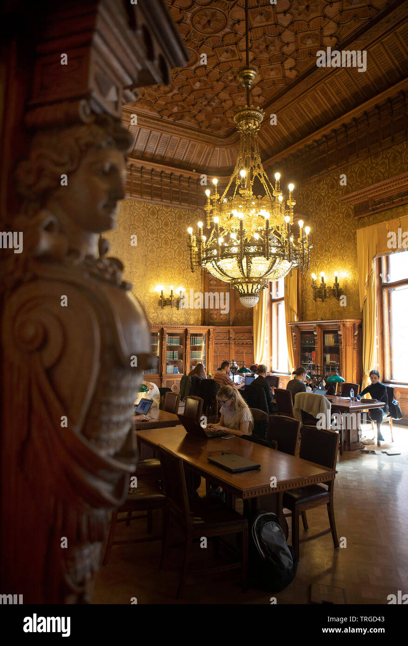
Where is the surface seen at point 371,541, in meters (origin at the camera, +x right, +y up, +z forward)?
(1.49, -1.95, 3.45)

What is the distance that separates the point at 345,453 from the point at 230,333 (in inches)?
245

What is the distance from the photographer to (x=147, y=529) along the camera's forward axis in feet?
12.1

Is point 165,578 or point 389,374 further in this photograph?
point 389,374

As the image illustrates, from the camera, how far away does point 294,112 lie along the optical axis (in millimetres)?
9508

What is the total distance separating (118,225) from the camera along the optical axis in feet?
35.6

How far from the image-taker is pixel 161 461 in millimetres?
3154

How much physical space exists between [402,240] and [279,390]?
154 inches

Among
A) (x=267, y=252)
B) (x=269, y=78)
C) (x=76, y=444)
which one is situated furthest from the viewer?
(x=269, y=78)

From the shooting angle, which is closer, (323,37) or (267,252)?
(267,252)

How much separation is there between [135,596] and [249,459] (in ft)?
4.16

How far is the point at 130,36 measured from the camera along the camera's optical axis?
81cm

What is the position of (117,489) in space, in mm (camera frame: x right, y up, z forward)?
(-164, -317, 733)

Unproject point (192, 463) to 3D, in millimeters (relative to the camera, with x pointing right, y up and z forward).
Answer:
(-90, -1137, 3121)

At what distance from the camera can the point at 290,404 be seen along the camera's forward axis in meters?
6.77

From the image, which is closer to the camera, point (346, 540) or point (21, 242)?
point (21, 242)

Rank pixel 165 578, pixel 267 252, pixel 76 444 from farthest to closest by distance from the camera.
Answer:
1. pixel 267 252
2. pixel 165 578
3. pixel 76 444

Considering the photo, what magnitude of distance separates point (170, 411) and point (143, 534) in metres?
2.10

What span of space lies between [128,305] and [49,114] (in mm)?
392

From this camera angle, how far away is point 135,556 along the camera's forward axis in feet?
10.6

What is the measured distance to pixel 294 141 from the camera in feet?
33.8

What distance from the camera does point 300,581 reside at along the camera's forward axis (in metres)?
2.86

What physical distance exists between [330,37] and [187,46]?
8.74 feet
